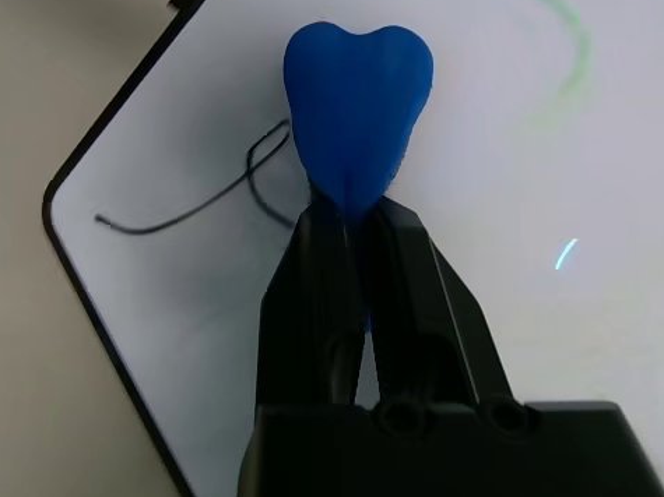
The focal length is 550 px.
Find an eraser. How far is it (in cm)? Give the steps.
Position in the image: (358, 110)
Endpoints: (352, 221), (360, 34)
Apparent span = sqrt((360 - 352)^2 + (221 - 34)^2) = 187 px
True span: about 4.1 cm
Distance = focal length * true span / apparent span = 550 * 4.1 / 187 = 12.1 cm
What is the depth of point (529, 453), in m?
0.063
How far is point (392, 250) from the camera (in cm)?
10.3
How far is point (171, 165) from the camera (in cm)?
18.2
